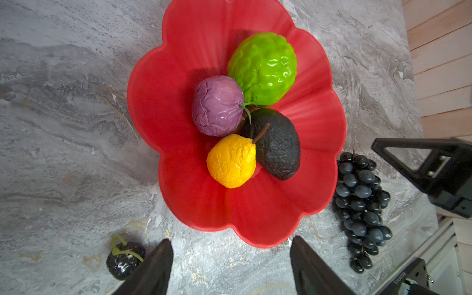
If the screen darkens row by row starting at the bottom, which of the wrinkled purple round fruit located at (x=217, y=112) or the bumpy green ball goes dark first?
[1] the wrinkled purple round fruit [2] the bumpy green ball
1
Sorting the bumpy green ball and the yellow lemon-like fruit located at (x=231, y=156) by pixel row counted from the top, smallest first, which ends up first in the list: the yellow lemon-like fruit located at (x=231, y=156) or the bumpy green ball?
[1] the yellow lemon-like fruit [2] the bumpy green ball
2
